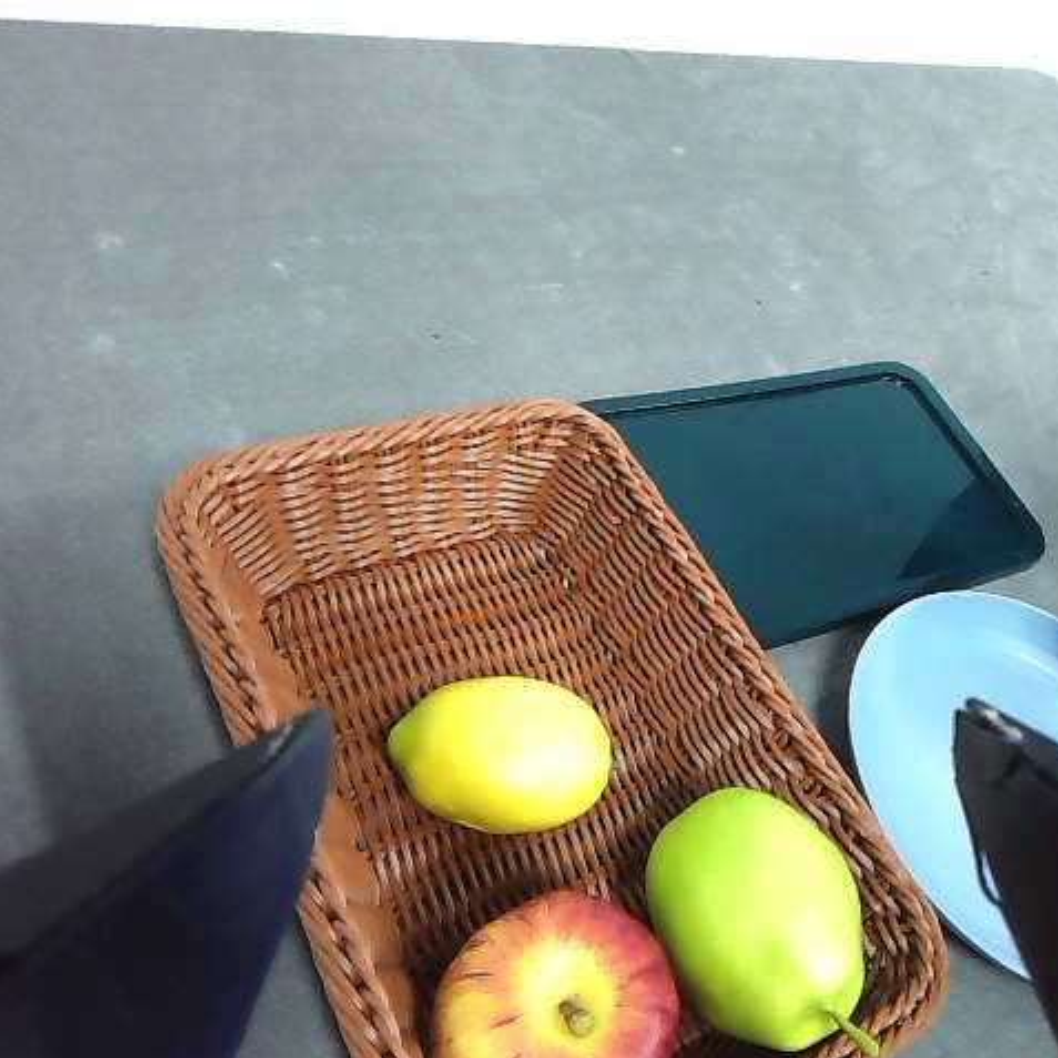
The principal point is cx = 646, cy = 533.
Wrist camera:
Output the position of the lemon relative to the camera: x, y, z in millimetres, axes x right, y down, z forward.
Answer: -51, 76, 348
